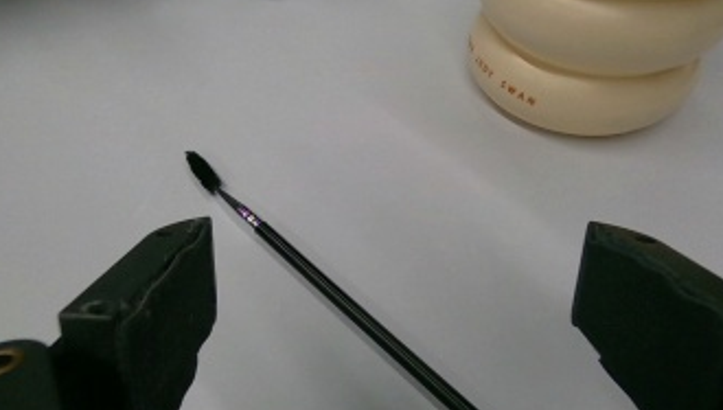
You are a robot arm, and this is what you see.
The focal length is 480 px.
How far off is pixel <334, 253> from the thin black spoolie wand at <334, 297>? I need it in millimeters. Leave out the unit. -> 20
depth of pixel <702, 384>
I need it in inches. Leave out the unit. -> 2.7
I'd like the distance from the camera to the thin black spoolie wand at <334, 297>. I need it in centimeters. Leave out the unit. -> 17.0
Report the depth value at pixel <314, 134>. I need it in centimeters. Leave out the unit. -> 22.5
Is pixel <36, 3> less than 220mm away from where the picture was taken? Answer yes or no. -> no
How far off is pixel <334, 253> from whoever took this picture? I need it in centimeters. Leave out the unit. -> 18.4
